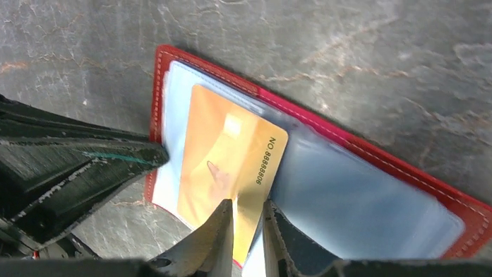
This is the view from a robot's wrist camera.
Prompt: In the frame, is the red card holder at (482, 218) to the right or to the left of the orange credit card at (234, 144)?
Response: Right

Prompt: To get to the red card holder at (482, 218), does the orange credit card at (234, 144) need to travel up or down in the frame?
Response: Down

Prompt: Would advancing the gripper 3.4 cm along its pointing direction carry the fingertips beyond the point level with the orange credit card at (234, 144)?
Response: Yes

